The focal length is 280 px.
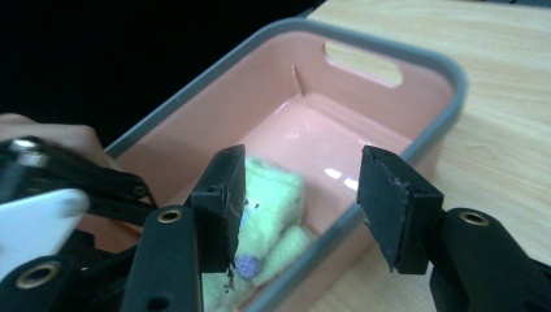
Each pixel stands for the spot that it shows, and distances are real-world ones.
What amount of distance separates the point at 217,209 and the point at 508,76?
303 mm

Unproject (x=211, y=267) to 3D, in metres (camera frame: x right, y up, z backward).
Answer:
(-0.017, -0.030, -0.076)

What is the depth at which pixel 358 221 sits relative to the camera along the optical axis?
0.459 feet

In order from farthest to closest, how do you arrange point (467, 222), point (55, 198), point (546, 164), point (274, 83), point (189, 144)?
point (274, 83) > point (189, 144) > point (546, 164) > point (55, 198) > point (467, 222)

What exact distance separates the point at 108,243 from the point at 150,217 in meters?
0.23

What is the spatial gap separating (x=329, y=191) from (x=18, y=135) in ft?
0.67

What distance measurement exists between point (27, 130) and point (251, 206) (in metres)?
0.13

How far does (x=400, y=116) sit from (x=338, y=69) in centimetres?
7.1

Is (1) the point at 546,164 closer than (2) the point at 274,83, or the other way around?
(1) the point at 546,164

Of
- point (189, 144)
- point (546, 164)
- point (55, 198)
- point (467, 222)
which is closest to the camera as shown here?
point (467, 222)

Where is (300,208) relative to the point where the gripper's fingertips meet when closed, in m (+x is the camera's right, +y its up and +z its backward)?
(0.010, -0.031, -0.090)

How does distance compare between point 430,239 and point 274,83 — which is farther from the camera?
point 274,83

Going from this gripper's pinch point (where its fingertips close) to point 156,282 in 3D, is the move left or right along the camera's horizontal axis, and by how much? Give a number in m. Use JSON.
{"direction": "left", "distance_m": 0.030}

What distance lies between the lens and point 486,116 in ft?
0.78

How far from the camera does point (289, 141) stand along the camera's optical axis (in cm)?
29.2

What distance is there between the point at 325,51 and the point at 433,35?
0.484 feet

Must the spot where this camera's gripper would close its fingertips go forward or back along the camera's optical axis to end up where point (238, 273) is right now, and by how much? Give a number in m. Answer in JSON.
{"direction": "forward", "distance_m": 0.069}

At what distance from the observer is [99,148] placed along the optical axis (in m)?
0.16

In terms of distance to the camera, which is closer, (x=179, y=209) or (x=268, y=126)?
(x=179, y=209)

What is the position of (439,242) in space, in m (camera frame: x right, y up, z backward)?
(0.039, -0.020, -0.066)

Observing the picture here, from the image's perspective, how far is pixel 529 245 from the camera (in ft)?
0.58

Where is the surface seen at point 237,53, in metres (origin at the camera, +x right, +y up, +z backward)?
(-0.036, 0.097, -0.270)

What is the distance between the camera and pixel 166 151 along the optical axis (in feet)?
0.88

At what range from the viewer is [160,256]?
56 millimetres

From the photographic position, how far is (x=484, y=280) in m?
0.05

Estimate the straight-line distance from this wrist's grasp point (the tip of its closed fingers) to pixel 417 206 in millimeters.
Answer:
50

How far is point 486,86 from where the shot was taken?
0.26 metres
